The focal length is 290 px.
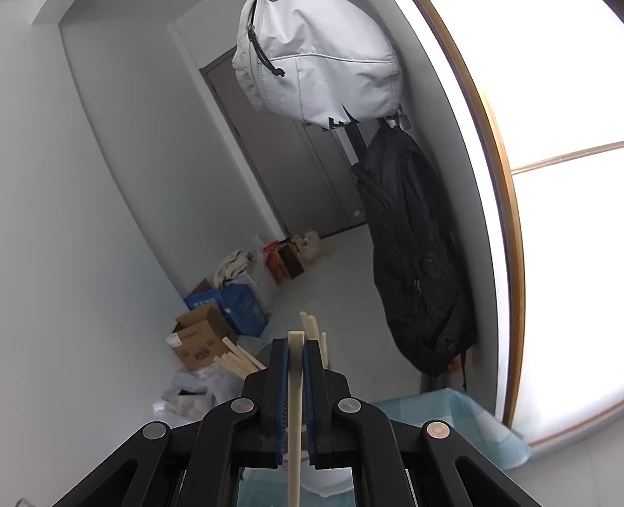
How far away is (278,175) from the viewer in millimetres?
2608

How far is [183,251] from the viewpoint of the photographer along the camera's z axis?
161.1 cm

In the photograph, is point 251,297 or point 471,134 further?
point 251,297

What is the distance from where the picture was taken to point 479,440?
12.85 inches

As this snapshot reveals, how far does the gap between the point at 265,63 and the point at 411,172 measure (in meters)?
0.25

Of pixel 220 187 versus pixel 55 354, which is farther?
pixel 220 187

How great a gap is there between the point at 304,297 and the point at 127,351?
1.08 meters

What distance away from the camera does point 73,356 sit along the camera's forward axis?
0.78 m

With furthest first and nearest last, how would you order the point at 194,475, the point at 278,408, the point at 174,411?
1. the point at 174,411
2. the point at 278,408
3. the point at 194,475

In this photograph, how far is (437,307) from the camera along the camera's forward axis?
43.8 centimetres

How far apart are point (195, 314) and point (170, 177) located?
37.65 inches

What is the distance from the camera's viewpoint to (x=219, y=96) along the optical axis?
92.74 inches

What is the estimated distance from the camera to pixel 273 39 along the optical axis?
0.28m

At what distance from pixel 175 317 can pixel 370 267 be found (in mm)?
1180

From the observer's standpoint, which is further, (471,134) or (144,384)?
(144,384)

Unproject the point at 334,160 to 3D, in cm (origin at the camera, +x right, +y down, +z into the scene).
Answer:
(20.1, -82.1, 243.5)

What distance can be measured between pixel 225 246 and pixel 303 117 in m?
1.75

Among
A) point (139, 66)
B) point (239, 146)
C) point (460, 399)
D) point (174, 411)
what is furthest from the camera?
point (239, 146)

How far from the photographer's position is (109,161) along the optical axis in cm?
123.2

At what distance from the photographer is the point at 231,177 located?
2396 mm

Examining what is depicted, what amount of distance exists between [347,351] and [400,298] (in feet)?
2.50

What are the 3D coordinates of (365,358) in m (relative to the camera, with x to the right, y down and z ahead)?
(0.213, 0.408, 1.063)

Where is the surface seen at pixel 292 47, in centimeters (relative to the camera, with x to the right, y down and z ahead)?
(-2.0, -26.0, 29.3)
